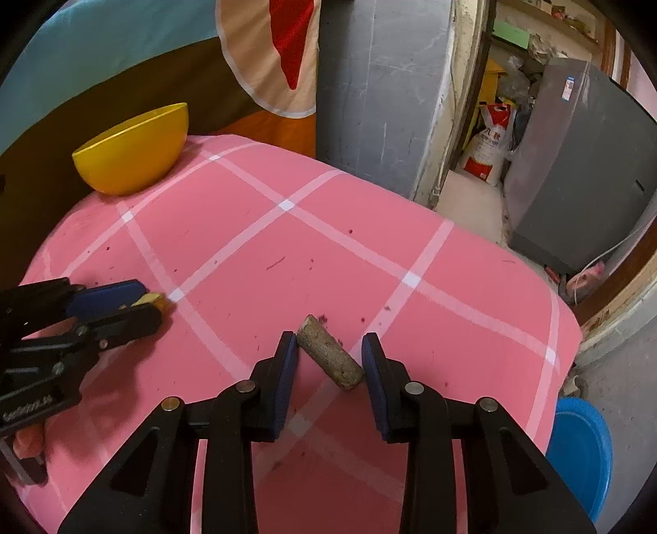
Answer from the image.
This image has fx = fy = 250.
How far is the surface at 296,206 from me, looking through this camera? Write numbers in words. Eighteen centimetres.
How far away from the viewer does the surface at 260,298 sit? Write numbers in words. Fourteen centimetres.
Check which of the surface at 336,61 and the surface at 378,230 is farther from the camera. The surface at 336,61.
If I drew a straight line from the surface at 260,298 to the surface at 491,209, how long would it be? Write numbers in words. One hundred twenty-five centimetres.
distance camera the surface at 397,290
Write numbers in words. Fourteen centimetres.
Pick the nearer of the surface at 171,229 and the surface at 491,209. The surface at 171,229.
